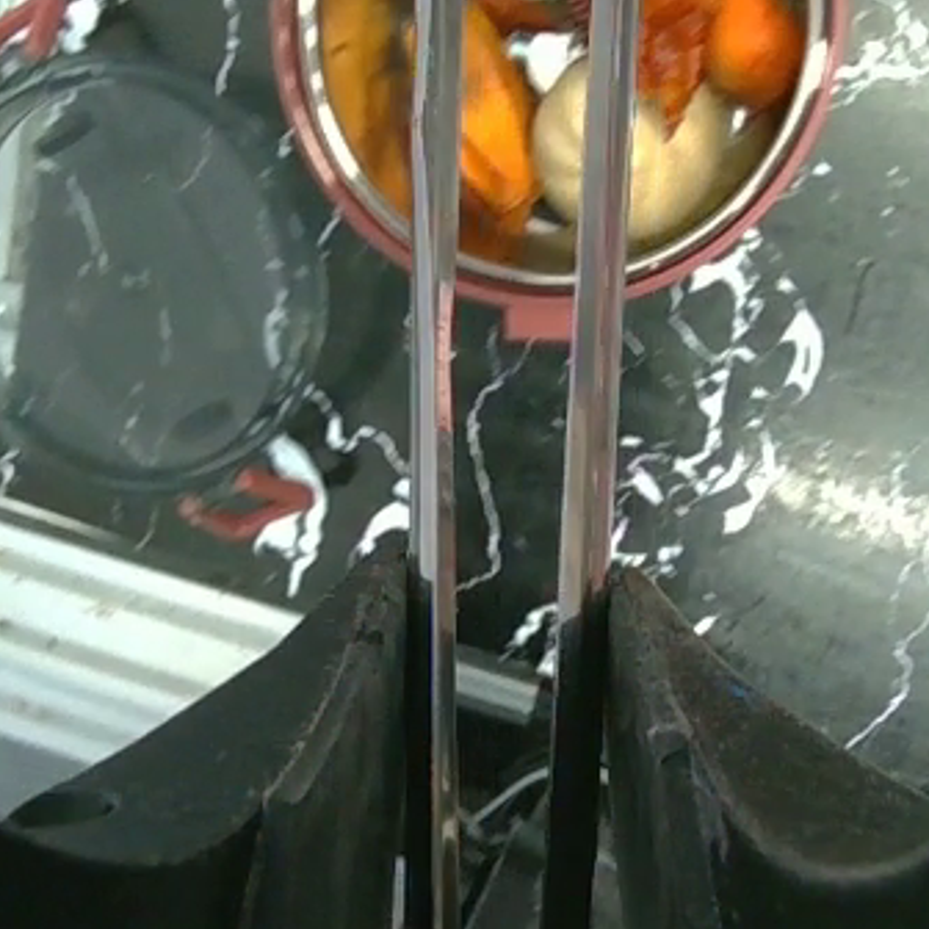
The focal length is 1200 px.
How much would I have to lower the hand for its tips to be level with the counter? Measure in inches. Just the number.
10.4

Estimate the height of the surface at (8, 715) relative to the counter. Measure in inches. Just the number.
0.0

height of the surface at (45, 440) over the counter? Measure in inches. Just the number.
0.8

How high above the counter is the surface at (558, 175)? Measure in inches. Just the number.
1.3

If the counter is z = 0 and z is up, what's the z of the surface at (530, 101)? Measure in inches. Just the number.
0.7

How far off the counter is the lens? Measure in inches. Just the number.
15.9

